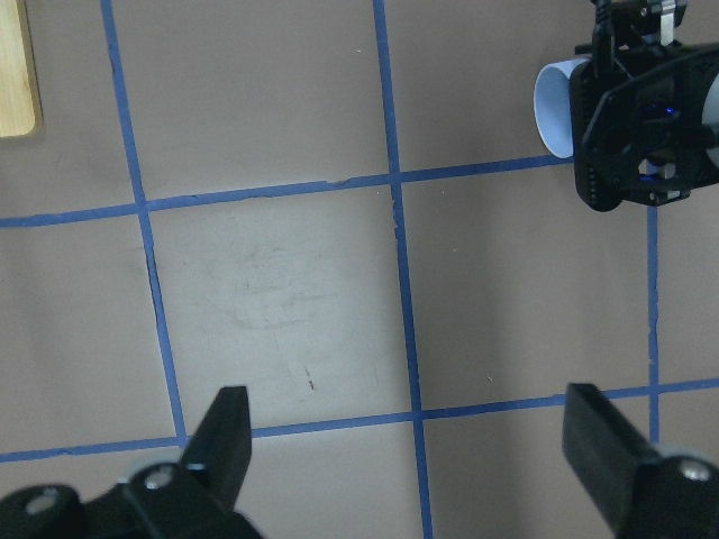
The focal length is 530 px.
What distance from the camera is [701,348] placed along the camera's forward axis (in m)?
0.526

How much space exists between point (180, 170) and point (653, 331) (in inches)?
19.16

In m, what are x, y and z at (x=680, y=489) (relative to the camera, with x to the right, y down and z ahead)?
(0.055, 0.039, 0.093)

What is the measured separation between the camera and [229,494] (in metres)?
0.123

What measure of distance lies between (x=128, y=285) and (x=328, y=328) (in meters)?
0.199

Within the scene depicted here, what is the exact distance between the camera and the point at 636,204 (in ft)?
1.642

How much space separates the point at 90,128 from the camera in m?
0.485

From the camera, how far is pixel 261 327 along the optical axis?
51.9 centimetres

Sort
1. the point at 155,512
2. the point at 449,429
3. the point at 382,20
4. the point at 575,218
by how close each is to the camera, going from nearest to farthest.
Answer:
the point at 155,512 < the point at 382,20 < the point at 575,218 < the point at 449,429

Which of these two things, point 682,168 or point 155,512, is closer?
point 155,512

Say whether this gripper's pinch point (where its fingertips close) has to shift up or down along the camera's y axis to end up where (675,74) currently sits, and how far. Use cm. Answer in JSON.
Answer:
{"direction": "up", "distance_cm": 15.1}

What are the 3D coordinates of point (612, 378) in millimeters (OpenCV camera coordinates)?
(247, 113, 530)

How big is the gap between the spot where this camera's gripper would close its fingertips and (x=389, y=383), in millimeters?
379

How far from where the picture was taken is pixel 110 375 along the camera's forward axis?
0.527 metres

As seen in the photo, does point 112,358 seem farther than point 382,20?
Yes

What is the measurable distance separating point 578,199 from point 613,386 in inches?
7.69

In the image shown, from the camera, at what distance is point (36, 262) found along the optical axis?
0.506 meters

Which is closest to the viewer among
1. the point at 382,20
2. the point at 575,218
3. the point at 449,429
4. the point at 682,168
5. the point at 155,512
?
the point at 155,512

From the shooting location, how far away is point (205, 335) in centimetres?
52.0

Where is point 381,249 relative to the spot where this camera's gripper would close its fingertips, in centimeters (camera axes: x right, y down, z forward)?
(0.1, -5.6, 34.7)

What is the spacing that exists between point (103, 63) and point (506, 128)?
14.67 inches

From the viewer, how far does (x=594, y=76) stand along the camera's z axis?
1.189ft

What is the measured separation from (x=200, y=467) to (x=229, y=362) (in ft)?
1.419

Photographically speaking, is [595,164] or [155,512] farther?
[595,164]

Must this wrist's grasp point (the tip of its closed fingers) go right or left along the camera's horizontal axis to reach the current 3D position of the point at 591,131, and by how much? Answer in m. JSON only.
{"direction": "right", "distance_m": 0.123}

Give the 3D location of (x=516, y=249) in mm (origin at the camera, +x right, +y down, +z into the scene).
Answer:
(142, -17, 507)

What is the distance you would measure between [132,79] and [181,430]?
34.5 cm
